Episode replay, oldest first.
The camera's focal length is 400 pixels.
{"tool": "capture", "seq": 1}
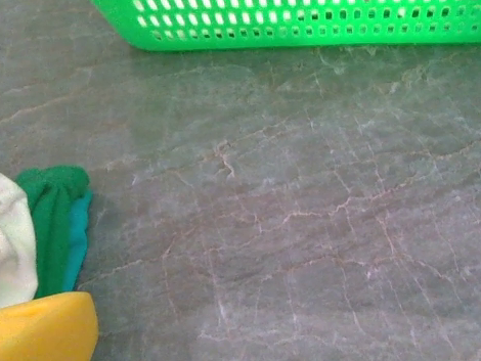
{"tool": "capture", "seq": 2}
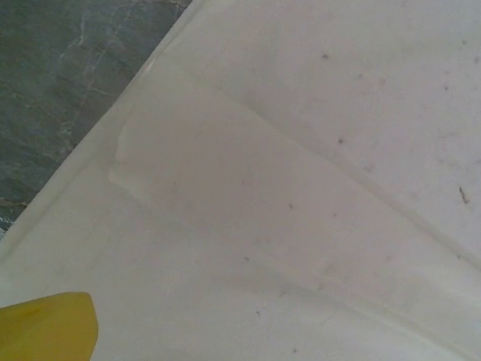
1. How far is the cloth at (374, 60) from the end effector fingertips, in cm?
10.2
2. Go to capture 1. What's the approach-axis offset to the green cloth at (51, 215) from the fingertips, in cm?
6.3
